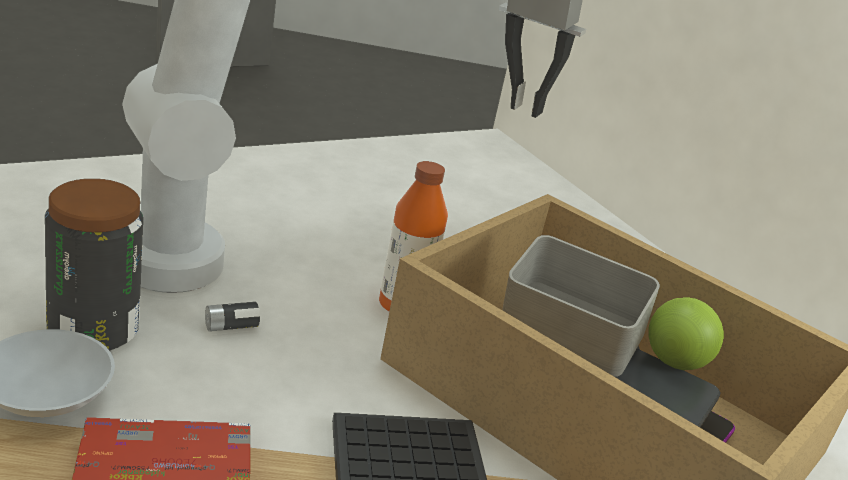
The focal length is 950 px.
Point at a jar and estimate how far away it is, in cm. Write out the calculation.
Position in the image: (94, 260)
Edges: (89, 335), (96, 178)
Apparent size = √((96 - 89)² + (335 - 178)²) = 157 px
Physical size ≈ 14.4 cm
Distance = focal length · physical size / apparent size = 950 · 14.4 / 157 = 87.1 cm
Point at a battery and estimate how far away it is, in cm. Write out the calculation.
Position in the image: (232, 316)
Edges: (205, 318), (259, 314)
Apparent size = √((259 - 205)² + (318 - 314)²) = 54 px
Physical size ≈ 5.3 cm
Distance = focal length · physical size / apparent size = 950 · 5.3 / 54 = 93.2 cm
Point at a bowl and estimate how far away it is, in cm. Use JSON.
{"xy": [52, 372], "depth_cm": 85.0}
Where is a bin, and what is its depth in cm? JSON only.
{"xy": [586, 291], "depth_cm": 97.8}
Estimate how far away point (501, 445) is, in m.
0.883
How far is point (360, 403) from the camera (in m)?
0.899
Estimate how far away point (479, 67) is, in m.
3.789
